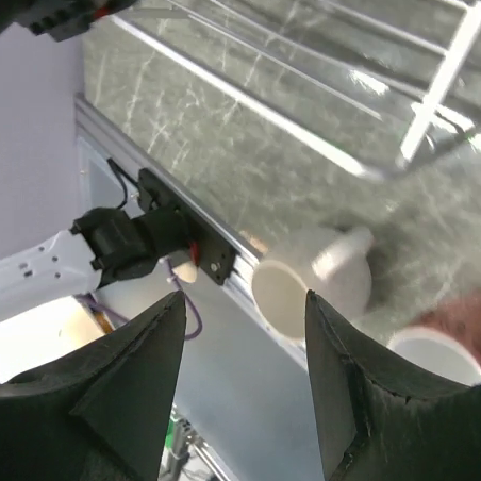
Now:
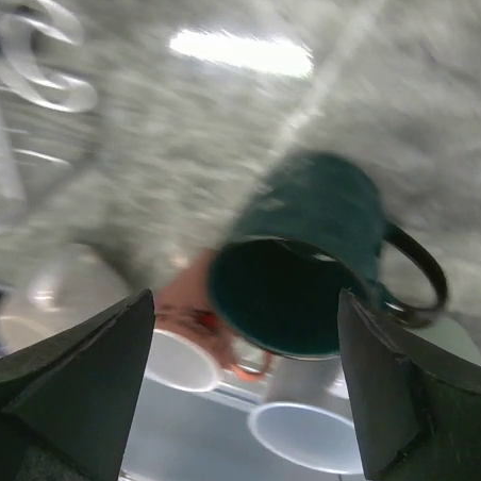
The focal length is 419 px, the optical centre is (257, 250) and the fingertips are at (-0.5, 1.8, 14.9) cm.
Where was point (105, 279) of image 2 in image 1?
[364, 271]
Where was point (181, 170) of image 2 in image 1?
out of view
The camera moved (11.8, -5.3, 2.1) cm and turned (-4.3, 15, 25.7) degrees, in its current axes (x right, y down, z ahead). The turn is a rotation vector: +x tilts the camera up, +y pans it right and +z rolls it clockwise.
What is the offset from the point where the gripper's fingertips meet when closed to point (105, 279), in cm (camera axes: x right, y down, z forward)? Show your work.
Same point in image 1: (364, 271)
Lens distortion: small
With the camera's turn undone = (364, 271) rotated by (4.3, -15, -25.7) degrees = (247, 217)
Parallax in x = 247 - 105 = 142 px
Pixels from centre = 247 - 257 = -10 px
Depth = (focal length * move right - pixels from centre * move ahead) / parallax = (419 * 11.8 - (-10) * 2.1) / 142 = (4944.2 - (-21)) / 142 = 4965.2 / 142 = 35.0 cm
Right of the camera = (x - centre x) * depth / focal length = (105 - 257) * 35.0 / 419 = -12.7 cm
Down from the camera = (y - centre y) * depth / focal length = (279 - 250) * 35.0 / 419 = 2.4 cm
From the fingertips = (right, down, depth) - fingertips = (-12.7, 2.4, 35.0) - (-0.5, 1.8, 14.9) = (-12.2, 0.6, 20.1) cm
Between the fingers? no
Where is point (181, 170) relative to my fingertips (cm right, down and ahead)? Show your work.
Same point in image 1: out of view, so can't triangulate
Estimated depth: about 28.2 cm
Right of the camera = (x - centre x) * depth / focal length = (181 - 257) * 28.2 / 419 = -5.1 cm
Down from the camera = (y - centre y) * depth / focal length = (170 - 250) * 28.2 / 419 = -5.4 cm
From the fingertips = (right, down, depth) - fingertips = (-5.1, -5.4, 28.2) - (-0.5, 1.8, 14.9) = (-4.6, -7.2, 13.3) cm
Between the fingers? no
